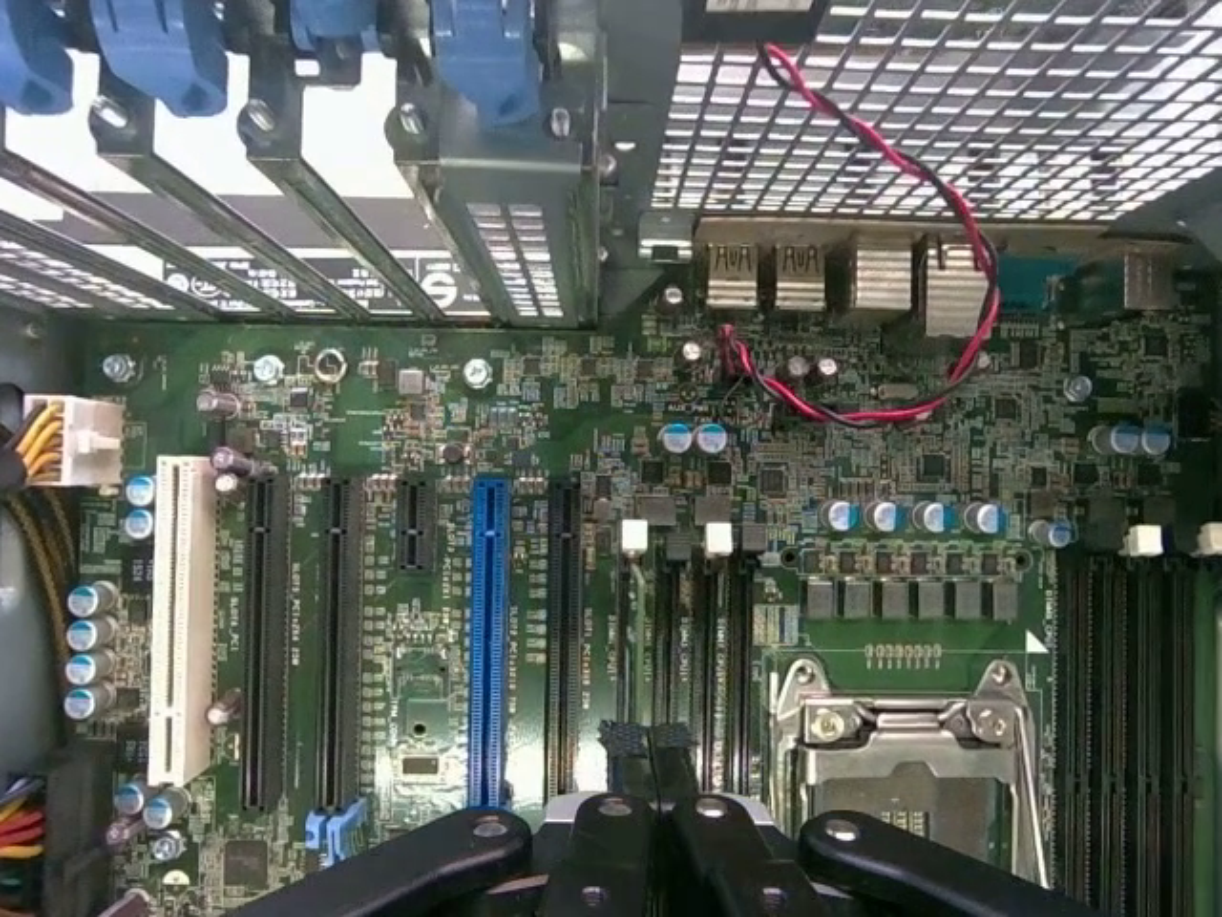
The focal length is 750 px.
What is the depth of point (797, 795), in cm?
20.9
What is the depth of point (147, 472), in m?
0.210
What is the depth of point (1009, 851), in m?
0.210
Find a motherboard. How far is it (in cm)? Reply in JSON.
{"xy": [468, 549], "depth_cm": 21.1}
